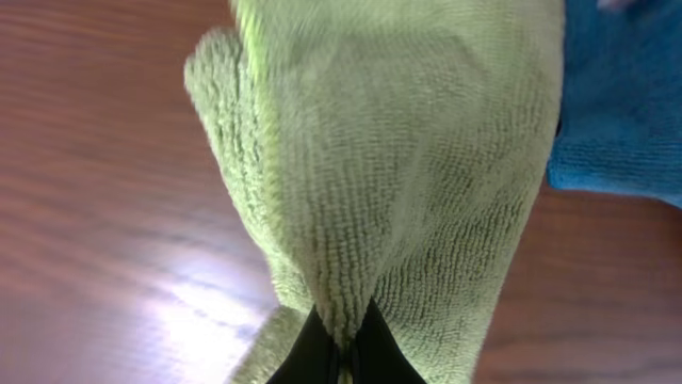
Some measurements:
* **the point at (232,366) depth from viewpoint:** 8.1 inches
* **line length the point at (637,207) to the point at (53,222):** 13.0 inches
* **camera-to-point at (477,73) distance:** 6.7 inches
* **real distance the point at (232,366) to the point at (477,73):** 8.4 inches
